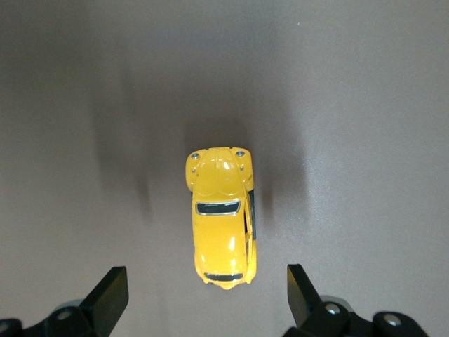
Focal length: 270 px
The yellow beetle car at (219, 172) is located 0.06 meters from the end effector's fingertips.
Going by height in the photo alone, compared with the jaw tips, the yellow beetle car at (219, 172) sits higher.
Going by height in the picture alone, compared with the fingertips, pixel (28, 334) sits lower.
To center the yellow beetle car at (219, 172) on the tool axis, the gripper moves 0.01 meters right and 0.06 meters up.
